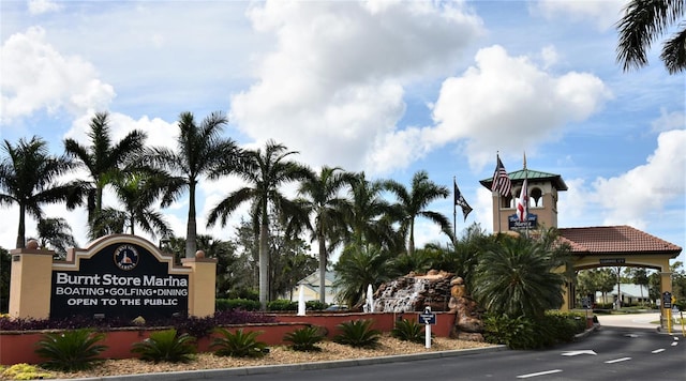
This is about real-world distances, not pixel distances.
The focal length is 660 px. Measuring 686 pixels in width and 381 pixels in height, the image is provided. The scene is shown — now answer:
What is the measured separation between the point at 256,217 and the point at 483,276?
13.1 m

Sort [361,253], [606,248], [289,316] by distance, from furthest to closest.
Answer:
1. [606,248]
2. [361,253]
3. [289,316]

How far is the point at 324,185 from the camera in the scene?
37.0m

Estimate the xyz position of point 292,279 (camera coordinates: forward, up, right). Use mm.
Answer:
(70000, -9541, -5428)

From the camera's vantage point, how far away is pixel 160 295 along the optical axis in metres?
17.0

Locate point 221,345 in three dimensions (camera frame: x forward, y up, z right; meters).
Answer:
(15.61, -3.68, -2.89)

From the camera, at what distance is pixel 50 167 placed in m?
31.7

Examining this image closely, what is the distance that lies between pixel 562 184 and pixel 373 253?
26.8 m

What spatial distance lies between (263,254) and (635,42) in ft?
63.6

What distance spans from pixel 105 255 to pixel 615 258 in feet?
127

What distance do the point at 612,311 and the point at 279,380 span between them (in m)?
73.6

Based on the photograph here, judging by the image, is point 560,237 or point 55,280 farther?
point 560,237

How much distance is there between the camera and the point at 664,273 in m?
43.8

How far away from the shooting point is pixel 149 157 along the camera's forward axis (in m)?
29.6

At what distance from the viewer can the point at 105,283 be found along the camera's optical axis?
635 inches

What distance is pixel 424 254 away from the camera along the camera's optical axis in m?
31.4

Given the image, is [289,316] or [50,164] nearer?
[289,316]

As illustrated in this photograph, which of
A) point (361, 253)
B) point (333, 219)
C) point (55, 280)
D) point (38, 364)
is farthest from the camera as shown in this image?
point (333, 219)

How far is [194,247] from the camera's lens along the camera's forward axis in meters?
28.9

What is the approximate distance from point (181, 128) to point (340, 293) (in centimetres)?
1050

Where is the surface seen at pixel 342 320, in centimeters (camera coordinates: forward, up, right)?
(1917, -380, -2)

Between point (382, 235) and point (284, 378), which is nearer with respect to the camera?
point (284, 378)

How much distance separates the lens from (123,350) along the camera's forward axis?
1425 cm
